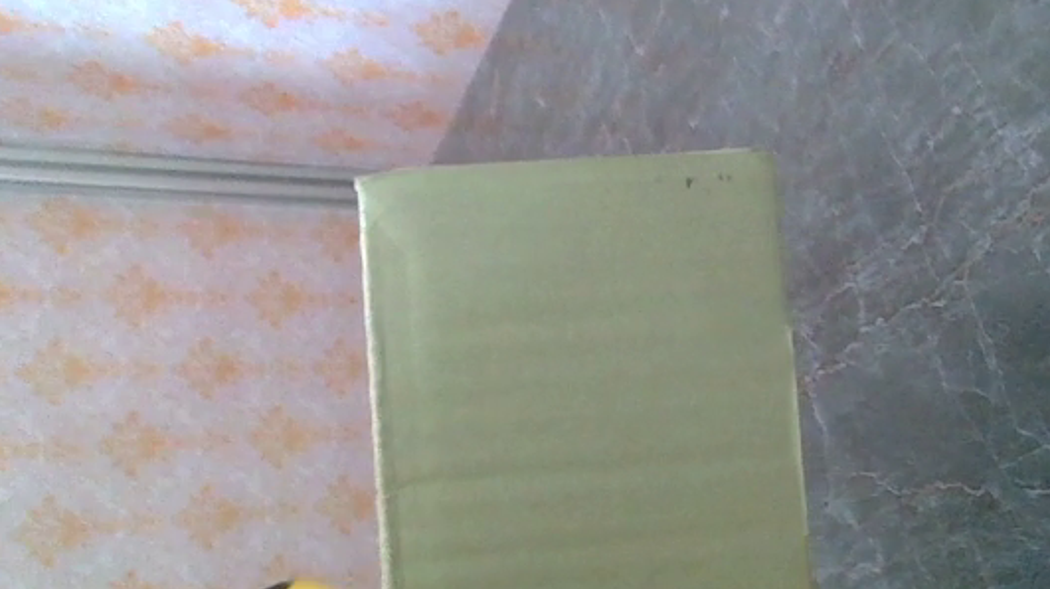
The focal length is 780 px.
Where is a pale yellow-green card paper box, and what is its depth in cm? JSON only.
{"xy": [592, 487], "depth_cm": 7.1}
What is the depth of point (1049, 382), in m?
0.179
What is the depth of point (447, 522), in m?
0.070
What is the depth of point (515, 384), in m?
0.071
